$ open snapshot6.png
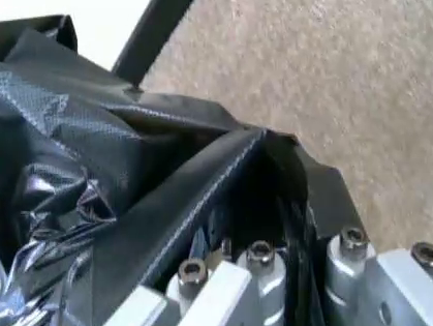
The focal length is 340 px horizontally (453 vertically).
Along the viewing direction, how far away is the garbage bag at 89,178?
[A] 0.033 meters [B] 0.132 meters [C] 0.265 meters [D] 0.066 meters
B

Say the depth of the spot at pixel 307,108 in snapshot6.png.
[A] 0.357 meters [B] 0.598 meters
A

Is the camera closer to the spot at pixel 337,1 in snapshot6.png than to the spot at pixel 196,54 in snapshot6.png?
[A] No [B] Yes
B

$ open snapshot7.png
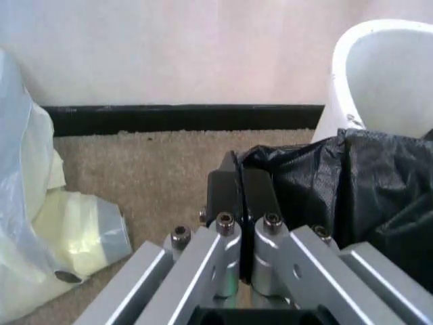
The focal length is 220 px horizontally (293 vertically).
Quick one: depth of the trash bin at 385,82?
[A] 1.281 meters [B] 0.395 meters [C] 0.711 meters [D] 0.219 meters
D

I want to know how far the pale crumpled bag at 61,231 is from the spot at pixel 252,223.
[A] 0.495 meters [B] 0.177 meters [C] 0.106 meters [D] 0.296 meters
D

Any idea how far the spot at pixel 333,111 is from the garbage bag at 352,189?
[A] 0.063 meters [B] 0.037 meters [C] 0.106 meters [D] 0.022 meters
A

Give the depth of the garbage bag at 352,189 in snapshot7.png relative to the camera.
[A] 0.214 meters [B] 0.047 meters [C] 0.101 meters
C

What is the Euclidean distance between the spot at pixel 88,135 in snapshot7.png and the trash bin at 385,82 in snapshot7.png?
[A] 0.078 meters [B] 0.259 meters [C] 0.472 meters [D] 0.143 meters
C

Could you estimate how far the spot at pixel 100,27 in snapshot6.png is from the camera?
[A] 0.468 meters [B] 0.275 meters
A

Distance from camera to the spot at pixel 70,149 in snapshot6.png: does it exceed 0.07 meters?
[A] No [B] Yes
B

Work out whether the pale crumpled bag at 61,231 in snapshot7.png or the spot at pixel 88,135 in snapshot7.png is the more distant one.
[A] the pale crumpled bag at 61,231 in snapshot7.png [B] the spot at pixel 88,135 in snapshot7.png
B

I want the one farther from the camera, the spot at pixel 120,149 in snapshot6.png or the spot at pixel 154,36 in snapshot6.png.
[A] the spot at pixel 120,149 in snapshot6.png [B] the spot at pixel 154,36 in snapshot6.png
B

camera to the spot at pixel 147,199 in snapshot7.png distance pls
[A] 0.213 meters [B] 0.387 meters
B

